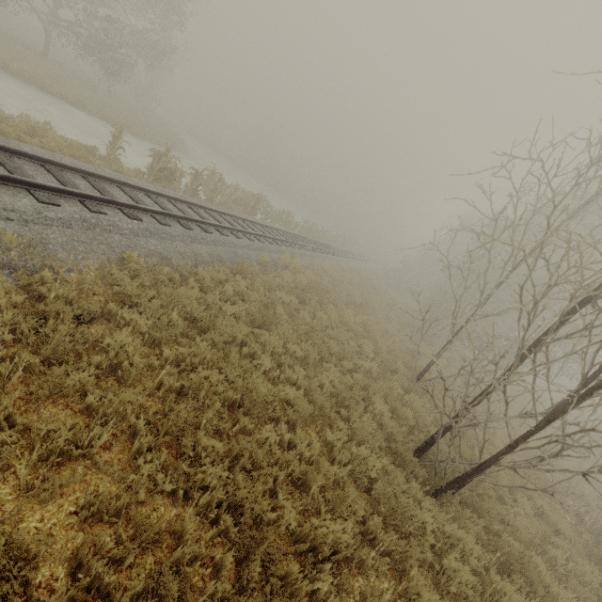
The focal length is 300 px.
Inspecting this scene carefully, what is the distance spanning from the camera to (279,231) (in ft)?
63.8

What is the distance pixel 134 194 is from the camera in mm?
9258

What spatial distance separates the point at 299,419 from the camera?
5.69 meters

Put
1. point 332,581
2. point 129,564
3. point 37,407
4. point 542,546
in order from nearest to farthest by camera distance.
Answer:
1. point 129,564
2. point 37,407
3. point 332,581
4. point 542,546

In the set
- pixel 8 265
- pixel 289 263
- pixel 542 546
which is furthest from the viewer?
pixel 289 263

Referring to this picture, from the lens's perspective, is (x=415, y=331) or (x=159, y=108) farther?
(x=159, y=108)

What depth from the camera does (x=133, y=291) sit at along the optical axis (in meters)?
5.71

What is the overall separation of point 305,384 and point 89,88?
1212 inches

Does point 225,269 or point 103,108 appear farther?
point 103,108

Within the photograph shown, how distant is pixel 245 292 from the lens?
30.3 ft

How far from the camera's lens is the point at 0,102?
11.6 m

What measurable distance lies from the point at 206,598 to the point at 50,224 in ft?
21.1

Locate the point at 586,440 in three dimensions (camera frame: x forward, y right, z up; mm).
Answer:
(20203, 19161, -9376)

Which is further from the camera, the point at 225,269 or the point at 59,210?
the point at 225,269

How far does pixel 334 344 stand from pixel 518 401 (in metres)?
20.5

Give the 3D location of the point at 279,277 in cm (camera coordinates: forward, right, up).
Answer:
(1329, -93, 106)

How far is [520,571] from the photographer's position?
572cm

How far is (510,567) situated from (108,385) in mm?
7943

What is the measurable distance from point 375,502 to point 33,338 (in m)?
5.85

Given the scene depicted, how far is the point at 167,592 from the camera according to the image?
256 centimetres

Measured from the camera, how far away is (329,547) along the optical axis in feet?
12.5
